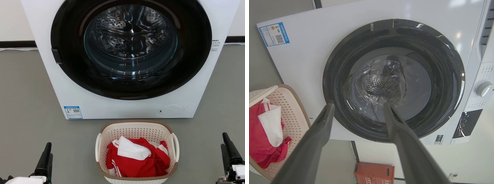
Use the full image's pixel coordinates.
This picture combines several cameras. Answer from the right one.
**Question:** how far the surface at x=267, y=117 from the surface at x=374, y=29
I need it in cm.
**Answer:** 44.1 centimeters

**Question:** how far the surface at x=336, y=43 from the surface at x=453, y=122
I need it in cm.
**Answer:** 62.7 centimeters

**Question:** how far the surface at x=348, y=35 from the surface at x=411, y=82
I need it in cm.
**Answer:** 30.2 centimeters

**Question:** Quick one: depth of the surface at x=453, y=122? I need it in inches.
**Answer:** 24.3 inches

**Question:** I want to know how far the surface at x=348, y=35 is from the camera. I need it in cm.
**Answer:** 41.0 centimeters

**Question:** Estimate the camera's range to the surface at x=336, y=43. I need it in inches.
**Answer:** 17.1 inches

